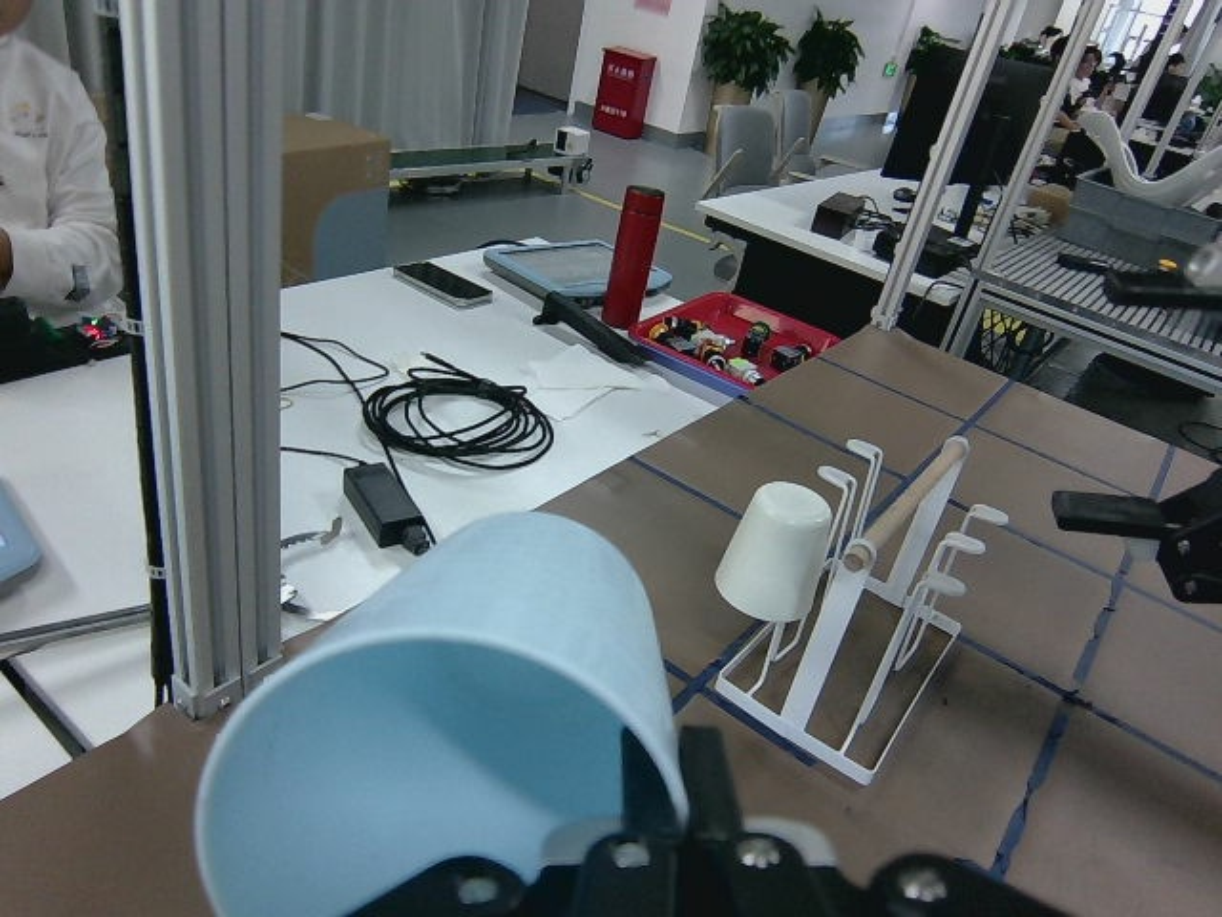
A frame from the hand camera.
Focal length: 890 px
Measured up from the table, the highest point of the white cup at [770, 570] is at 6 inches.
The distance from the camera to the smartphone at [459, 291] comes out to 56 inches.
